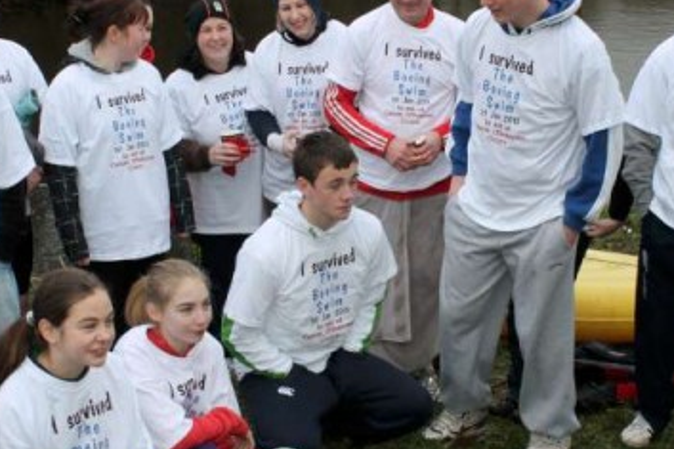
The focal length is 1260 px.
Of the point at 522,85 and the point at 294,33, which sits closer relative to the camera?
the point at 522,85

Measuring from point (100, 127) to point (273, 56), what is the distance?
952 millimetres

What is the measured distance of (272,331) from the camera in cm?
481

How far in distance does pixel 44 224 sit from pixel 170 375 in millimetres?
5048

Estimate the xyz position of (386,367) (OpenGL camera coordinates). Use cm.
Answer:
(19, -56, -491)

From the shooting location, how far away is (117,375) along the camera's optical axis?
3926mm

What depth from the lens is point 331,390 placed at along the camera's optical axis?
4766 mm

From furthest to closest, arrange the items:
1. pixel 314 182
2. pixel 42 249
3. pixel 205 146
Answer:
pixel 42 249, pixel 205 146, pixel 314 182

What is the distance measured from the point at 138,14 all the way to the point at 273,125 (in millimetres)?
834

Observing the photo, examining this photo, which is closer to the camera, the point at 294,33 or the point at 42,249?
the point at 294,33

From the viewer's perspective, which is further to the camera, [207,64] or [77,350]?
[207,64]

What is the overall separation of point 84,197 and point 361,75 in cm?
127

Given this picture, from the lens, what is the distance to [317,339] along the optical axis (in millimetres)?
4853

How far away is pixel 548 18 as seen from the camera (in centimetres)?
463

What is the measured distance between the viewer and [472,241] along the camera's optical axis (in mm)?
4891

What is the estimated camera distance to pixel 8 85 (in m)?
5.43

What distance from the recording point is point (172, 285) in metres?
4.15

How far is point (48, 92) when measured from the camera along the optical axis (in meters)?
5.07

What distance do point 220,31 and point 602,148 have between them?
6.02 ft

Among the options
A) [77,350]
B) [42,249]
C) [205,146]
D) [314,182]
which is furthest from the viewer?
[42,249]

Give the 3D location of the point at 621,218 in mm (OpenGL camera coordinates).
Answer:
(1127, 23, -5002)

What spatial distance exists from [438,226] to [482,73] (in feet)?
3.09

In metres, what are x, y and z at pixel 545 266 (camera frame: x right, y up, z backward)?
(0.78, -0.16, -4.71)
